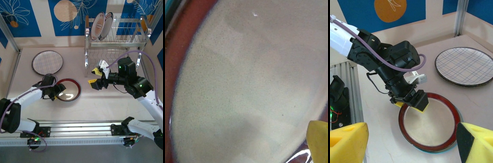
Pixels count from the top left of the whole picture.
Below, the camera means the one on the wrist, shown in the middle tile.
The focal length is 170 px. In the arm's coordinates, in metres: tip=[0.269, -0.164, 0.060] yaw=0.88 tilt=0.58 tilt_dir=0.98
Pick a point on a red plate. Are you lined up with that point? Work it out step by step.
Red plate: pixel (262, 64)
Spot straight below the gripper: (214, 101)
Gap right in the image: about 0.044 m
Gap up in the image: about 0.019 m
Image right, in the arm's axes = (cos(yaw), sin(yaw)) = (cos(0.88), sin(0.88)) = (0.637, 0.771)
Image up, in the arm's axes = (-sin(yaw), cos(yaw)) = (-0.771, 0.637)
Move = gap right * image right + gap up * image up = 0.044 * (0.637, 0.771) + 0.019 * (-0.771, 0.637) = (0.013, 0.046) m
Goal = tip + move = (0.269, -0.164) + (0.013, 0.046) = (0.282, -0.118) m
Length of the move = sqrt(0.013^2 + 0.046^2) = 0.048 m
Lined up (within 0.02 m)? 0.048 >= 0.02, so no
